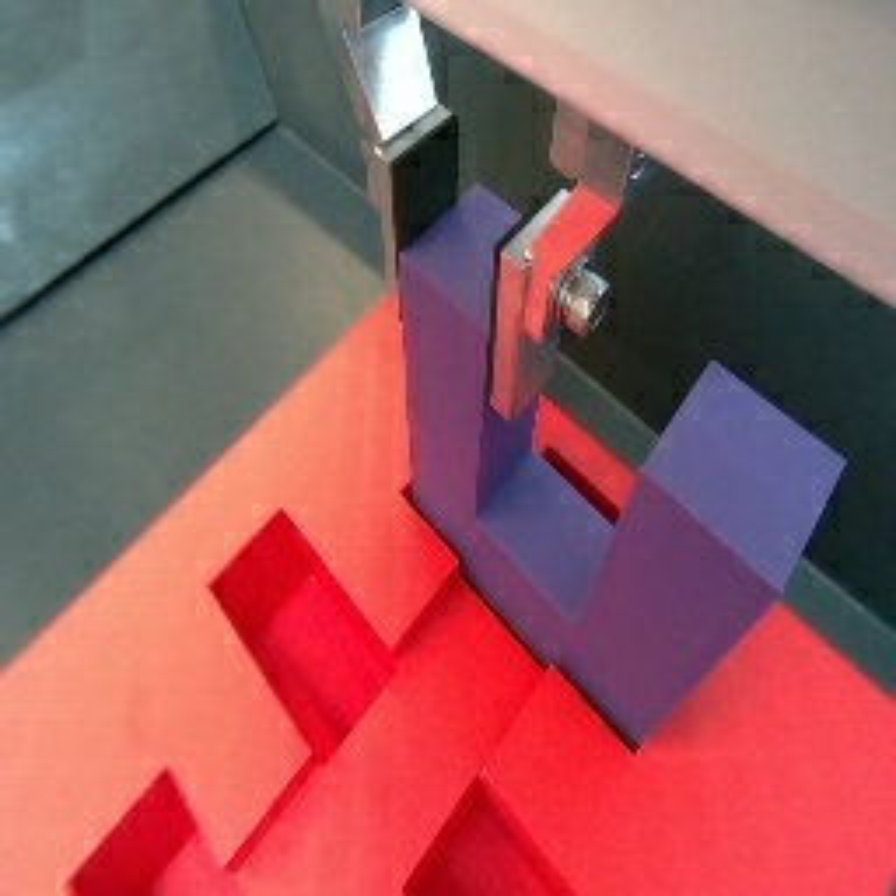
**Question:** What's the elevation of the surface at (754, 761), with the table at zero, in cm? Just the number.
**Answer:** 5.3

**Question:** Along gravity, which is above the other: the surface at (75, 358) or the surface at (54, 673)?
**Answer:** surface at (54, 673)

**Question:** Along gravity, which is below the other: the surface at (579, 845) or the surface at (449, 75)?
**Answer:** surface at (579, 845)

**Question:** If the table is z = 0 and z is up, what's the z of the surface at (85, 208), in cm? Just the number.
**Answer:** 1.8

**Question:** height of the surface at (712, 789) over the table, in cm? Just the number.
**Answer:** 5.3

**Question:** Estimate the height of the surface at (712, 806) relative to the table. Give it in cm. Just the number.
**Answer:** 5.3

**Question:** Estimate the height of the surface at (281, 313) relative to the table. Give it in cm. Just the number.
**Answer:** 0.0

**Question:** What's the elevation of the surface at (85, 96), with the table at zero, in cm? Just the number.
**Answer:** 4.9

